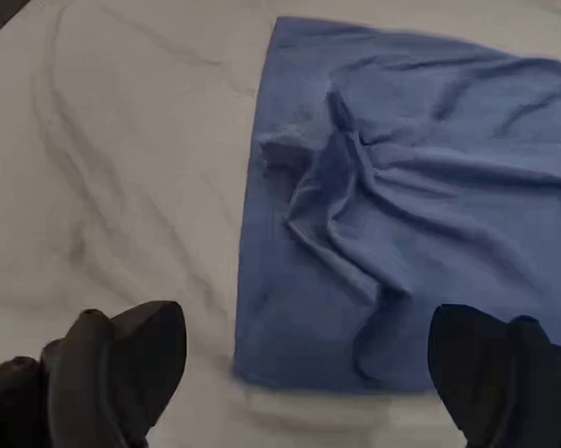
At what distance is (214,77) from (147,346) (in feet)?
0.73

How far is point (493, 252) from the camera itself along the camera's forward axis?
0.15 meters

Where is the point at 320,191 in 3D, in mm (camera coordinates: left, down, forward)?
(-24, -20, 175)

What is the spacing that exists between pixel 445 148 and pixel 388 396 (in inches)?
6.66

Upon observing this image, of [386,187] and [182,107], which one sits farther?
[182,107]

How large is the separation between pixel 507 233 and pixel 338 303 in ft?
0.41

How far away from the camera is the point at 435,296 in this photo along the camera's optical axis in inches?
5.87

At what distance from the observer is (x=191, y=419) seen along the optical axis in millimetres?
132

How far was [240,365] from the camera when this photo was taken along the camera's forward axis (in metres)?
0.14

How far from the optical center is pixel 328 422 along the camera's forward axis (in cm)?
13.0

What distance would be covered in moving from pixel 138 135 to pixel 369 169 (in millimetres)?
175

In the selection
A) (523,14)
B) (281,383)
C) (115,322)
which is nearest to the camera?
(115,322)

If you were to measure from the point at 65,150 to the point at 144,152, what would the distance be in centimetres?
8.6

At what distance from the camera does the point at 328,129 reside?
19.2 cm

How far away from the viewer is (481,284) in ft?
0.49

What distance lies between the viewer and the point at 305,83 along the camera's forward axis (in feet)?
0.71

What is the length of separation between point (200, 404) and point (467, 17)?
47.6 centimetres

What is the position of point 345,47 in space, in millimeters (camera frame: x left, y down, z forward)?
(-59, -164, 236)

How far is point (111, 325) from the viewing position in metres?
0.07

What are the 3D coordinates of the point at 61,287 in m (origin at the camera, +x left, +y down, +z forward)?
(0.147, 0.049, 0.162)

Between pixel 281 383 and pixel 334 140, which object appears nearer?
pixel 281 383

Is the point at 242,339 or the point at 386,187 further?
the point at 386,187

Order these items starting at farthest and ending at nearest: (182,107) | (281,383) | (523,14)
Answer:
1. (523,14)
2. (182,107)
3. (281,383)
